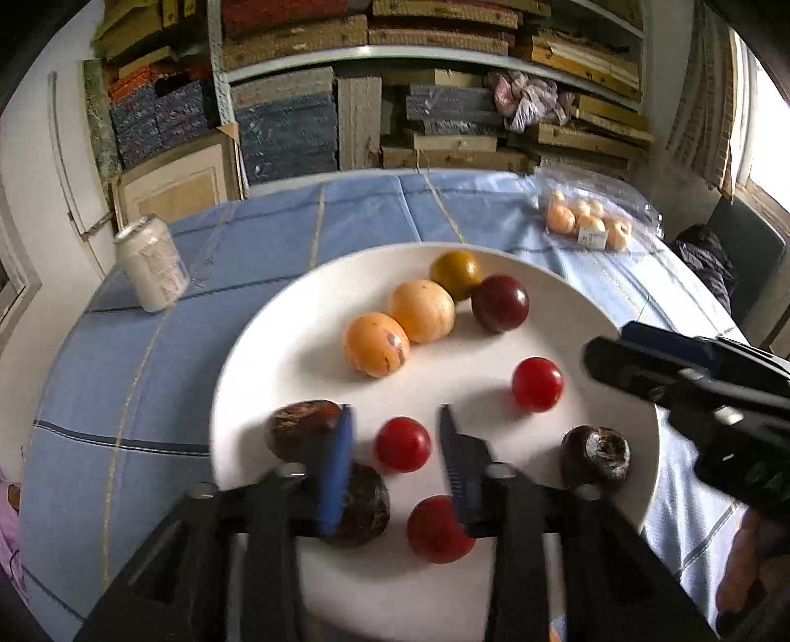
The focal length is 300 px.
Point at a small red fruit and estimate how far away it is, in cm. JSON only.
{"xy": [401, 447], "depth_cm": 13.1}
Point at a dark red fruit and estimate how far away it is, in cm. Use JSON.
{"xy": [500, 301], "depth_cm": 18.7}
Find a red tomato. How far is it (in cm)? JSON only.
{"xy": [437, 538], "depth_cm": 9.8}
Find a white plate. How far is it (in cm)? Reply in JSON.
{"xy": [374, 589], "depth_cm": 9.4}
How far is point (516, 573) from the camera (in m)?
0.04
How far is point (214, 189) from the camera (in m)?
0.89
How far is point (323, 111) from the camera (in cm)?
88.0
